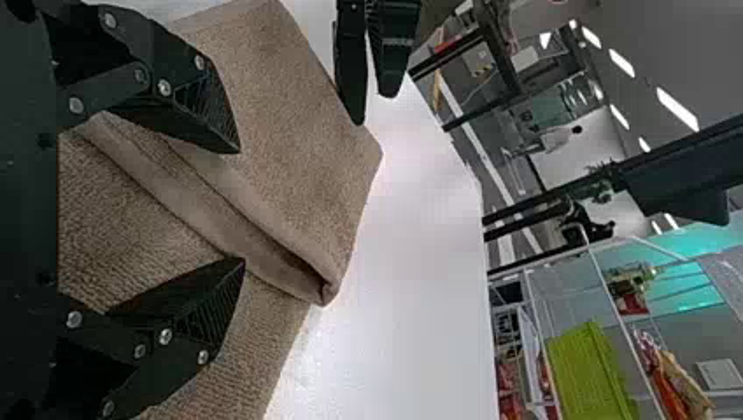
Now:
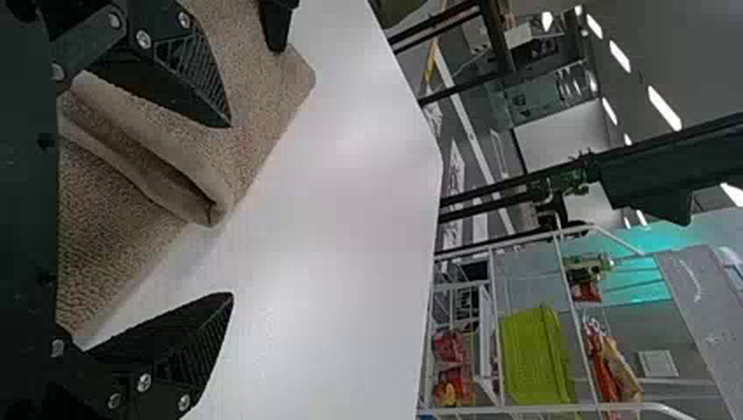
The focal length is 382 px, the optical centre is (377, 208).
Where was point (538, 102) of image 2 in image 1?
[545, 116]
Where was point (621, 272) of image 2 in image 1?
[664, 280]
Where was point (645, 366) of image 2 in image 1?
[708, 378]
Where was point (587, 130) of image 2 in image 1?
[599, 138]
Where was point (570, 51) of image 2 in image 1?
[570, 64]
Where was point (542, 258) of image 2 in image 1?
[579, 273]
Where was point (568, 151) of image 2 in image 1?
[583, 161]
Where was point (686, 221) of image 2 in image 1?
[723, 220]
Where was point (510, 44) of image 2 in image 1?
[518, 68]
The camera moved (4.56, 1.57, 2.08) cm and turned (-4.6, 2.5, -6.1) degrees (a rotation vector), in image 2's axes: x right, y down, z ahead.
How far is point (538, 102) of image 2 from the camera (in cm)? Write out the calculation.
In image 1: (545, 116)
Lens distortion: small
With the camera's turn undone = (545, 116) rotated by (4.6, -2.5, 6.1) degrees = (539, 103)
Disparity in x = 539 - 538 = 1 px, too small to triangulate
Depth: about 838.0 cm
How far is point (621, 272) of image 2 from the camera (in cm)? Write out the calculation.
In image 1: (664, 280)
Lens distortion: small
With the camera's turn undone = (664, 280) rotated by (4.6, -2.5, 6.1) degrees = (628, 275)
Disparity in x = 628 - 621 = 7 px, too small to triangulate
Depth: about 187.3 cm
